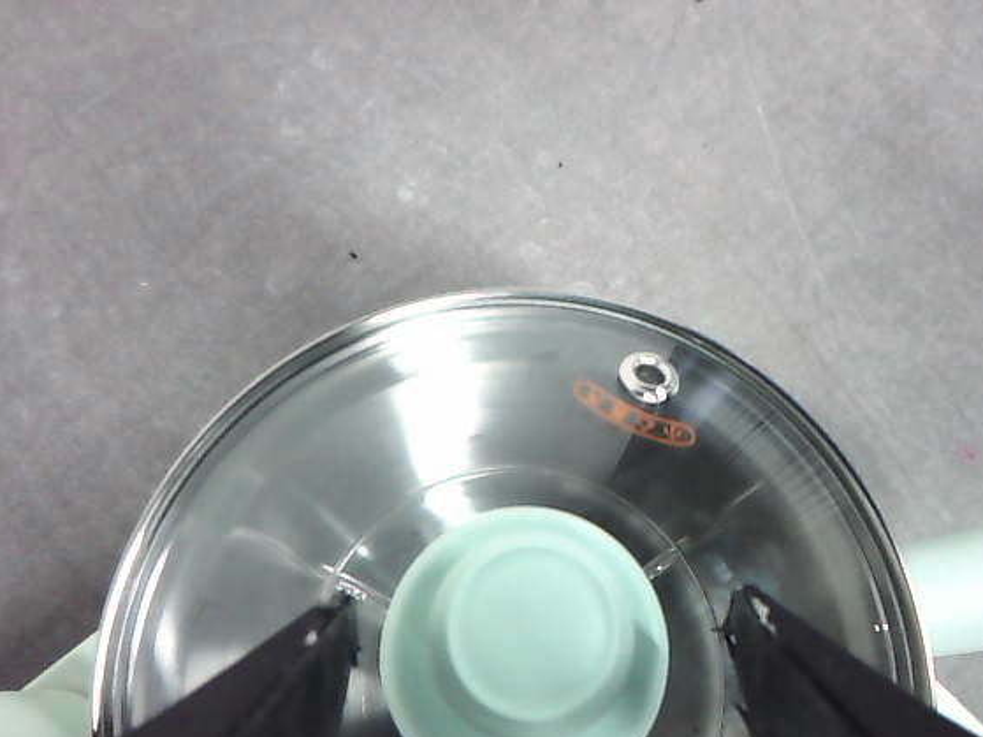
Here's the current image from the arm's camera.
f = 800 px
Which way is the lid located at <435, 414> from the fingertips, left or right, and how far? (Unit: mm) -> Left by 25 mm.
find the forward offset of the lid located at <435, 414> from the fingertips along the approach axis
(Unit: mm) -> 60 mm.
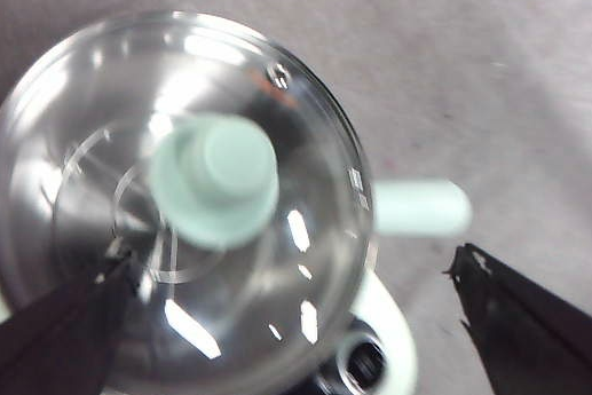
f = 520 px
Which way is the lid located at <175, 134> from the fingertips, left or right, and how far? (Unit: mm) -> Left by 44 mm.
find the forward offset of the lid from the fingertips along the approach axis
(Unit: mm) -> 70 mm.
